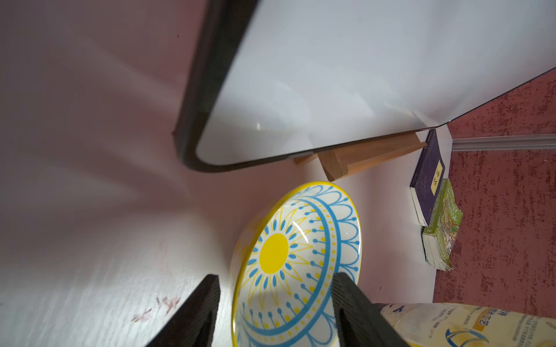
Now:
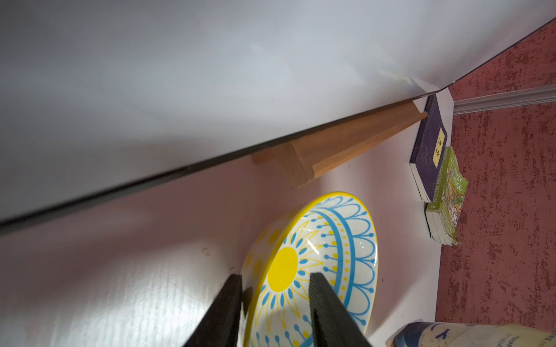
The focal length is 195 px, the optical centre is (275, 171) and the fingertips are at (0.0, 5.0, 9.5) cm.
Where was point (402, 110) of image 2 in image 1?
[405, 139]
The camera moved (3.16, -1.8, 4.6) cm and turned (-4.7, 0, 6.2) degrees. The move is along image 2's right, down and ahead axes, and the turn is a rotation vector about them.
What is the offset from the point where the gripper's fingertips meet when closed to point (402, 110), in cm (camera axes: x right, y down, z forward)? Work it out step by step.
In image 1: (405, 139)
Lens distortion: small
Without the rotation = (405, 139) rotated by (4.7, 0, -6.2) degrees = (402, 108)
Shift in y = 108 - 110 = -2 px, too small to triangulate
Depth by eye ≈ 18.2 cm
Right of the camera ≈ 11.8 cm
Down from the camera ≈ -5.4 cm
From the fingertips = (right, down, depth) - fingertips = (11.8, -5.4, 18.2) - (0.0, 5.0, 9.5) = (11.8, -10.4, 8.7) cm
Is that point where the fingertips would close? no
